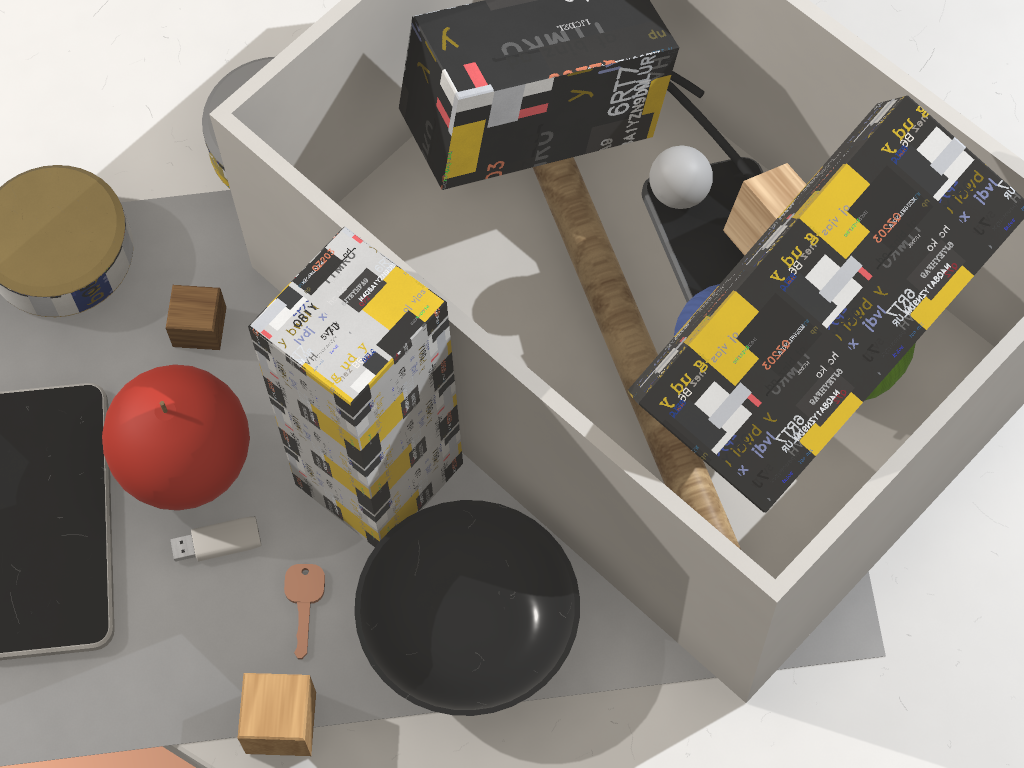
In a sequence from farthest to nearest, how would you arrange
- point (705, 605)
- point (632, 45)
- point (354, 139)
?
point (354, 139)
point (632, 45)
point (705, 605)

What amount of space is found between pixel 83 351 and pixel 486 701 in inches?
12.39

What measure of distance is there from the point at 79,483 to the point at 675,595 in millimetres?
340

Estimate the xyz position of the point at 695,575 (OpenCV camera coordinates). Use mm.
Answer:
(89, 93, 1035)

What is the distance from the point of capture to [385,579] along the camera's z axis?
1142 mm

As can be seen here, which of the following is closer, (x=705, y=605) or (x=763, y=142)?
(x=705, y=605)

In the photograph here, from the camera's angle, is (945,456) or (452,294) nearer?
(945,456)

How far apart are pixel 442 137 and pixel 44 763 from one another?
0.994 metres

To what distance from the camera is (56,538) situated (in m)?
1.165

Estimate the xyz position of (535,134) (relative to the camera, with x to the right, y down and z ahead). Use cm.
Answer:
(1.3, -13.5, 115.5)

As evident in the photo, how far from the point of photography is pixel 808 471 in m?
1.179

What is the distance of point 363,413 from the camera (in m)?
1.001

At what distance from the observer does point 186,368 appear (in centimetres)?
114.8

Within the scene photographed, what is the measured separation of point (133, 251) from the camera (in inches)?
49.04

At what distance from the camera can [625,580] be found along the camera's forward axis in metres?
1.132

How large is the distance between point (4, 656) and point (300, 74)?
348 millimetres

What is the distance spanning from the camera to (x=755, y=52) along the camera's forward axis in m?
1.170

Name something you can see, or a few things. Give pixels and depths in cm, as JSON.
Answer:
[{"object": "ball", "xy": [681, 177], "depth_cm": 112.8}, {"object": "cube", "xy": [196, 317], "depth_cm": 119.7}]
